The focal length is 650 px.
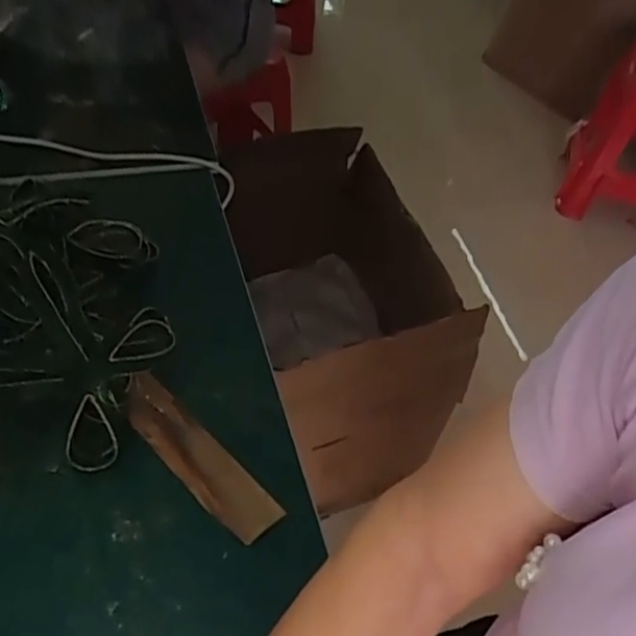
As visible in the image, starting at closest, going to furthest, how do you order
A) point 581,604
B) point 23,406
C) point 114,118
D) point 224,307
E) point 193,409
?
point 581,604
point 23,406
point 193,409
point 224,307
point 114,118

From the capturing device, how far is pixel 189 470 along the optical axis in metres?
0.657

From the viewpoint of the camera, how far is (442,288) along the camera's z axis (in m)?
1.162

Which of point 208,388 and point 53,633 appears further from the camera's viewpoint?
point 208,388

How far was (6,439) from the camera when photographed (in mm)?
625

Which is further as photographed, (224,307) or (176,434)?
(224,307)

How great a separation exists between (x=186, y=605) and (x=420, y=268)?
2.266 ft

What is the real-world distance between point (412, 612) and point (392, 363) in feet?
2.419

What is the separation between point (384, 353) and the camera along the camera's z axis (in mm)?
1071

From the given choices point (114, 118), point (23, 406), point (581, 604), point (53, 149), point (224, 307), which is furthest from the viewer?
point (114, 118)

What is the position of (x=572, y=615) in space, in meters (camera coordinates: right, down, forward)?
(0.102, 0.119, 0.262)

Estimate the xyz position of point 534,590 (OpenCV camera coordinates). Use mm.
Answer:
(96, 120, 289)

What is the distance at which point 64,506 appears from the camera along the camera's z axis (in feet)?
2.076

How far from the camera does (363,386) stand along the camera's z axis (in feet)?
3.636

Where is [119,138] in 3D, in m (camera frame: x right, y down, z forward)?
(-0.368, -0.333, 1.213)

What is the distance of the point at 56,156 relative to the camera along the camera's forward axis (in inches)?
40.73

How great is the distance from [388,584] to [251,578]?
26.8 cm

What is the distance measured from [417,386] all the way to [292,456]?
519 mm

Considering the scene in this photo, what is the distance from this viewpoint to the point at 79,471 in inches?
25.36

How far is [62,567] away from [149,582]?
8.3cm

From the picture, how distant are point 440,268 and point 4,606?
81.0 centimetres

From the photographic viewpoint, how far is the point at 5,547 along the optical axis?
0.601 m

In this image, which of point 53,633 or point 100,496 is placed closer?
point 53,633
